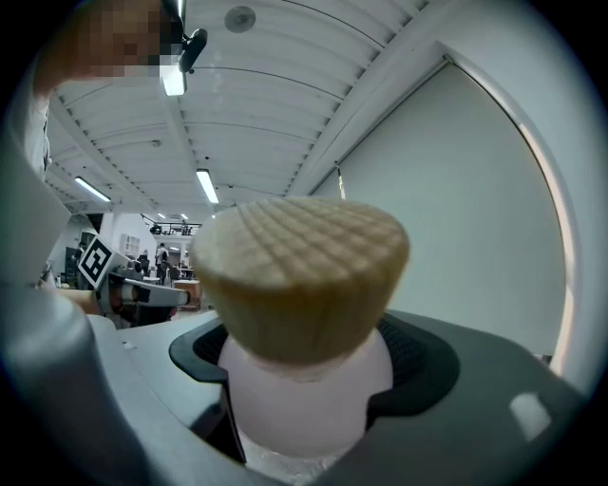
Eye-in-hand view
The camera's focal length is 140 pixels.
**Need depth of the point at column 288, row 145 from the camera.**
It's about 198 centimeters away.

**300 centimeters — is the point at column 380, row 115 closer than that to the camera? Reply YES or NO.**
YES.

**Estimate how far from the lens the point at column 285, row 125 is.**
It's about 162 centimeters away.

